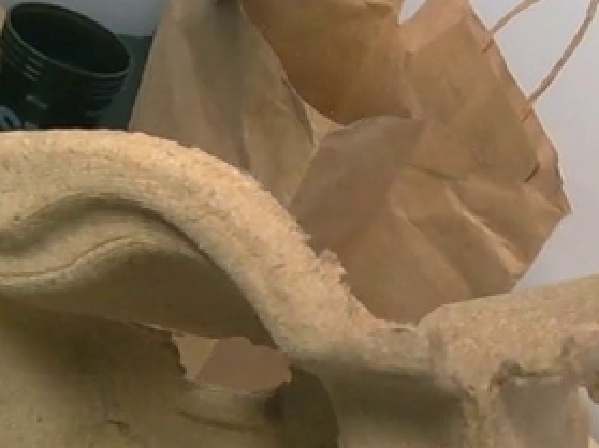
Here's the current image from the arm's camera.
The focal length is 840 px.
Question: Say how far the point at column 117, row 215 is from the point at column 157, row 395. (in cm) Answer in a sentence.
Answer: In the real scene, the point at column 117, row 215 and the point at column 157, row 395 are separated by 4.8 centimetres, point to point.

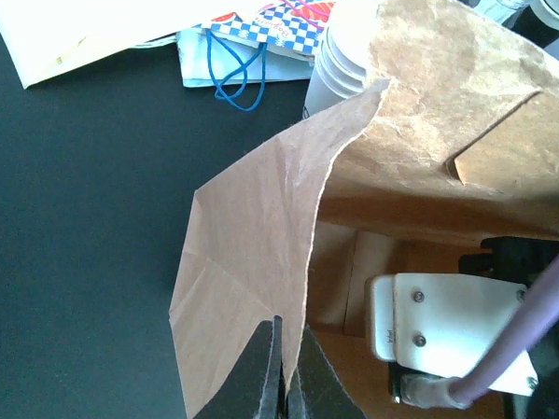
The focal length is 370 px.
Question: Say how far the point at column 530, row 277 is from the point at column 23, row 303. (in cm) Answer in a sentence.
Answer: In the real scene, the point at column 530, row 277 and the point at column 23, row 303 are separated by 42.5 centimetres, point to point.

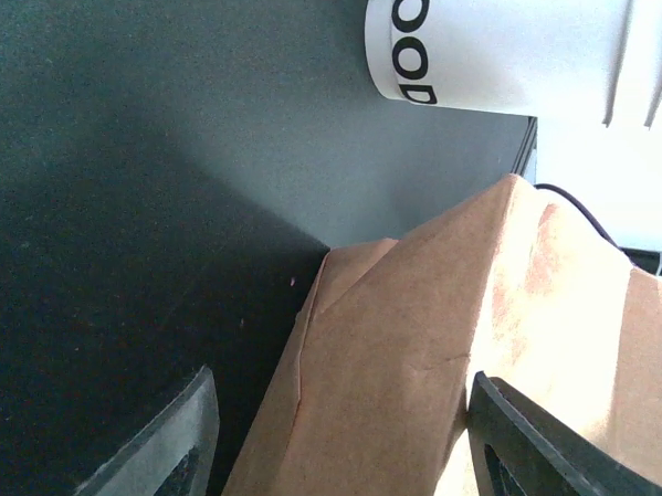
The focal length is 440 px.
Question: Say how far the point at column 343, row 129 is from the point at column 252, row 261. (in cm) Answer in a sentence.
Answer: In the real scene, the point at column 343, row 129 and the point at column 252, row 261 are separated by 7.9 centimetres, point to point.

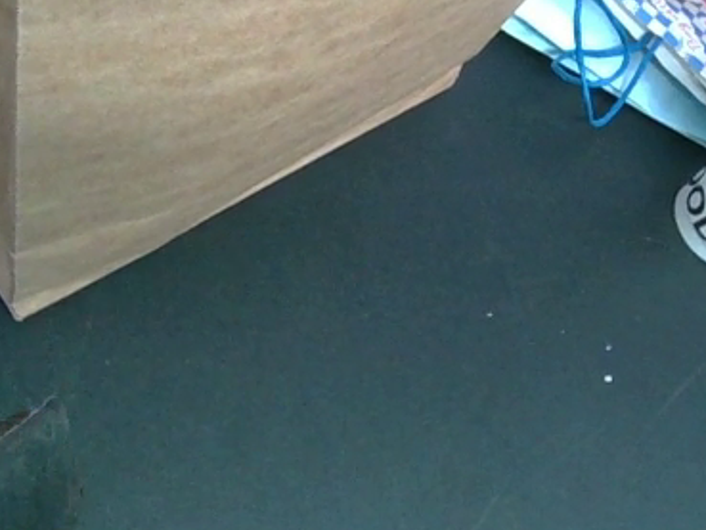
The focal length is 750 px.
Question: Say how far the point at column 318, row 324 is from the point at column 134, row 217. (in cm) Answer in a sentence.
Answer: In the real scene, the point at column 318, row 324 and the point at column 134, row 217 are separated by 11.1 centimetres, point to point.

